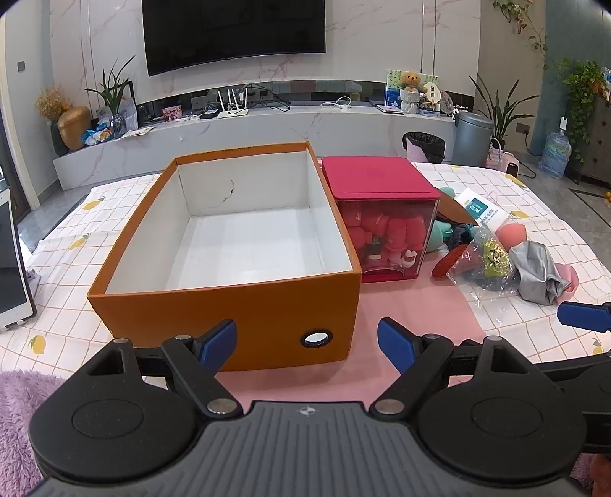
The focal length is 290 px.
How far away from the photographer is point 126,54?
4.399ft

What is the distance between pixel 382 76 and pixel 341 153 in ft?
2.131

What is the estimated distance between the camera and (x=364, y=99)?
1739 millimetres

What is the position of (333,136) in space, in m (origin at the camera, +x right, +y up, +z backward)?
(0.168, 0.728, -1.654)

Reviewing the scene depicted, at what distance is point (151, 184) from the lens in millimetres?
582

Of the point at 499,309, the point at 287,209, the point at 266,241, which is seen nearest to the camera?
the point at 499,309

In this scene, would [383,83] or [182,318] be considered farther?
[383,83]

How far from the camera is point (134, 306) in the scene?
184mm

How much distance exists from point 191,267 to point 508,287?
0.426 metres

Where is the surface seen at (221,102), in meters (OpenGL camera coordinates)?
(-0.562, 1.013, -1.646)

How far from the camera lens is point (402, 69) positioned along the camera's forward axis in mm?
1568

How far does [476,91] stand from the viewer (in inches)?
63.68

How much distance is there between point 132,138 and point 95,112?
0.589 metres

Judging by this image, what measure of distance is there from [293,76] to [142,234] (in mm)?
1766

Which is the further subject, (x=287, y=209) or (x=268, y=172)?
(x=287, y=209)

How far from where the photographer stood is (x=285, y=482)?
1.53 inches

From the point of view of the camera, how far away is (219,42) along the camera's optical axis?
135.4cm

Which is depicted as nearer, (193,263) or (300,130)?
(193,263)

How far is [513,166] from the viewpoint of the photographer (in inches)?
49.94

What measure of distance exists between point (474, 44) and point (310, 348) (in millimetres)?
2313

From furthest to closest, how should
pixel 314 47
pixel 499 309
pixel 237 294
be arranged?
1. pixel 314 47
2. pixel 499 309
3. pixel 237 294

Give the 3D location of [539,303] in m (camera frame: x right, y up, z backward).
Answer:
(0.317, -0.066, -0.288)

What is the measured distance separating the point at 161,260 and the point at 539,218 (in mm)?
684
